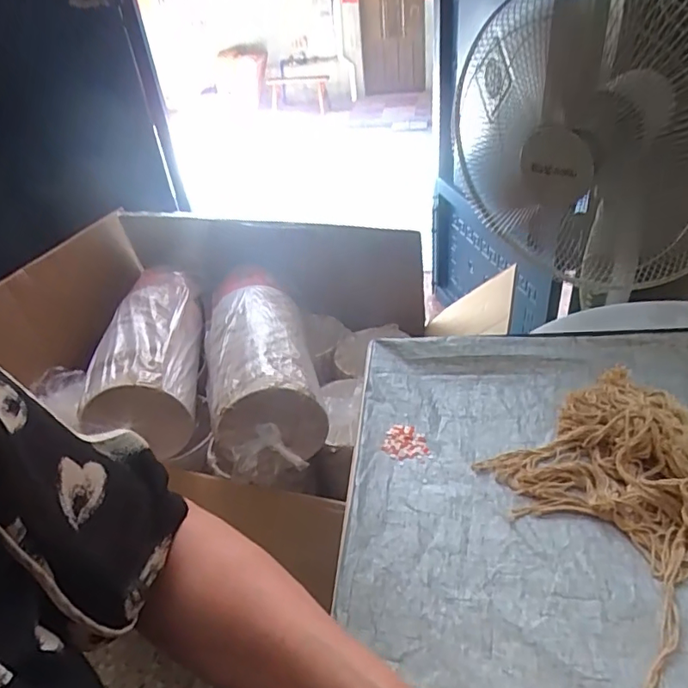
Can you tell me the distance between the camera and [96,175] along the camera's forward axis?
1788 millimetres

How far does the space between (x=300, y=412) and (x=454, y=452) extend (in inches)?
9.92

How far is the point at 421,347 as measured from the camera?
0.694 metres

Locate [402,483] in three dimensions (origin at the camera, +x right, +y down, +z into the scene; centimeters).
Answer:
(6.1, 14.6, 55.2)

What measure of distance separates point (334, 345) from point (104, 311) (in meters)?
0.502

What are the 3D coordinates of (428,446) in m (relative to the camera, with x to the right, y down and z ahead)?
(0.094, 0.114, 0.588)

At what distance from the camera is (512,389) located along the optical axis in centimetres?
64.8

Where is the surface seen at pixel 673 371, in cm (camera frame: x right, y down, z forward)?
(39.1, 3.2, 62.8)

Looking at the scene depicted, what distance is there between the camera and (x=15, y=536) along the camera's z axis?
253 mm

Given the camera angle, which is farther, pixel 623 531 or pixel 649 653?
pixel 623 531

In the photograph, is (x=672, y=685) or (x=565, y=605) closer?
(x=672, y=685)

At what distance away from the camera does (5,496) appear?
24.8cm

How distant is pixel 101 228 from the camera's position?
1.092 m

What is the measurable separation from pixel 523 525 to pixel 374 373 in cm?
25.4

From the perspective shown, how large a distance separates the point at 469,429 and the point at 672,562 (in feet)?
0.730

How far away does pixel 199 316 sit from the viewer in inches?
40.27

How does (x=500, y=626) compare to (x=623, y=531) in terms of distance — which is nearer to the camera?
(x=500, y=626)

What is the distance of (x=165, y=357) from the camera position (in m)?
0.822

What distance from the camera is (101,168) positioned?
1772mm

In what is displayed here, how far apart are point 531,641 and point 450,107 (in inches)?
40.27

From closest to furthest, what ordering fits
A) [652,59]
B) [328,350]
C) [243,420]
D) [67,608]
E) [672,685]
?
[67,608]
[672,685]
[243,420]
[328,350]
[652,59]

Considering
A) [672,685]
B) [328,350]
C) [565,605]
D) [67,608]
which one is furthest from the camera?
[328,350]

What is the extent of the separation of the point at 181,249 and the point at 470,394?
758mm
